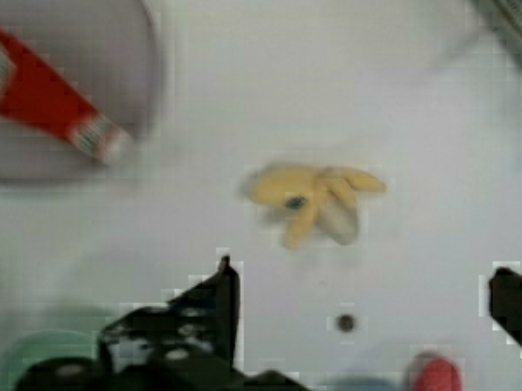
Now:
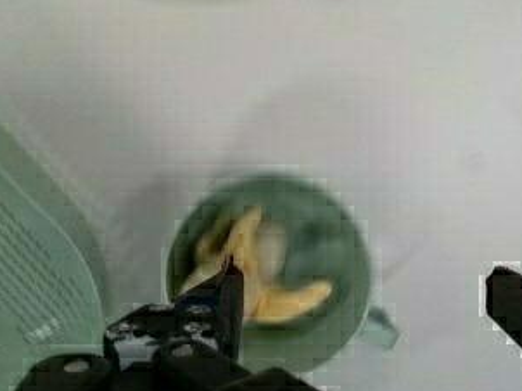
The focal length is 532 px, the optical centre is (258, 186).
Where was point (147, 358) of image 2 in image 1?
on the gripper
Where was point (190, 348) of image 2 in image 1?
on the gripper
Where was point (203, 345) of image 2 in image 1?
on the gripper
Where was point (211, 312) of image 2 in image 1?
on the gripper
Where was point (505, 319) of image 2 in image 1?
on the gripper
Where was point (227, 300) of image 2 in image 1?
on the gripper
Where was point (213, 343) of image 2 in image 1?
on the gripper
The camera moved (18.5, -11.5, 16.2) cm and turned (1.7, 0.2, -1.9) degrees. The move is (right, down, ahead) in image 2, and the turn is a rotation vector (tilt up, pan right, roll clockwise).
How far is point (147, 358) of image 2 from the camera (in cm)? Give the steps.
In image 1: it moves with the camera, so can't triangulate
Depth ≈ 10.8 cm
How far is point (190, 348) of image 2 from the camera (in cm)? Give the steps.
In image 1: it moves with the camera, so can't triangulate
Depth ≈ 10.2 cm
